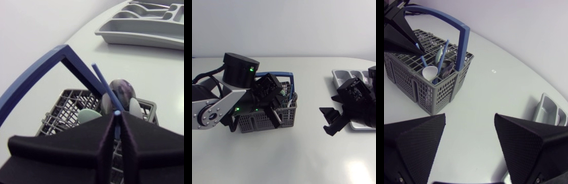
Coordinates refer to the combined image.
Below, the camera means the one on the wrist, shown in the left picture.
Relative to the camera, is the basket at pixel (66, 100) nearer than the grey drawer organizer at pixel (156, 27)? yes
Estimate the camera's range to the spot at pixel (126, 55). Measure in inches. 16.6 in.
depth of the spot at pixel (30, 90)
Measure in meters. Its depth is about 0.563 m.
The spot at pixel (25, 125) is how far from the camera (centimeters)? Around 44.2 cm.
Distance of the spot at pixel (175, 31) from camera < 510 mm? yes
